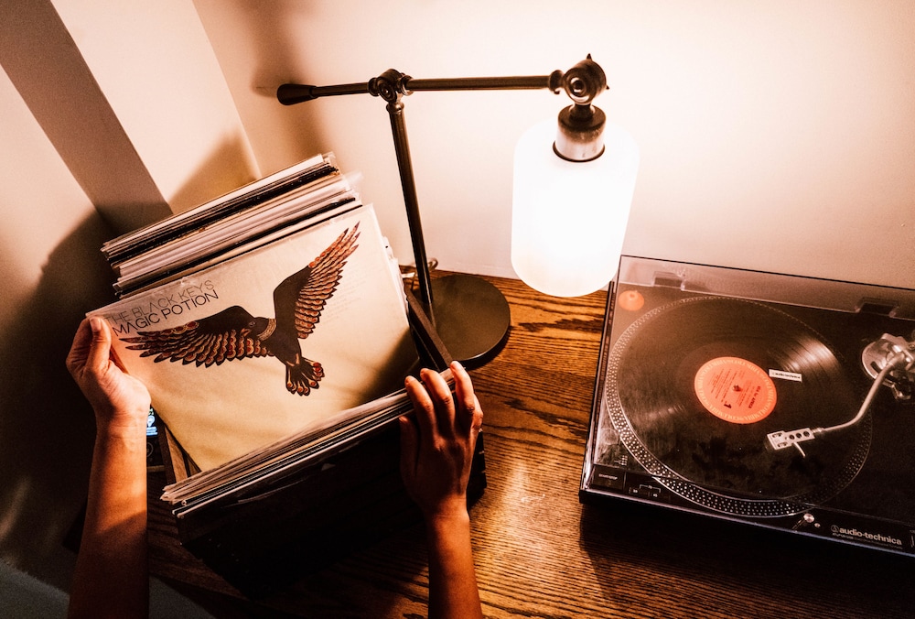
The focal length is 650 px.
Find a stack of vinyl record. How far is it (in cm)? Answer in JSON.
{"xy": [230, 224], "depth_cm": 67.0}
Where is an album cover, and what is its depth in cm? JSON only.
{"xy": [270, 340], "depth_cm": 72.8}
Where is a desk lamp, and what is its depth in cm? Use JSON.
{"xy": [543, 199], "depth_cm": 66.3}
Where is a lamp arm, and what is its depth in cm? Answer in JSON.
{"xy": [405, 85], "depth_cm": 68.2}
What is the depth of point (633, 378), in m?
0.803
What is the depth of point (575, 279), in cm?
73.2
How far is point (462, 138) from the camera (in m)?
0.886
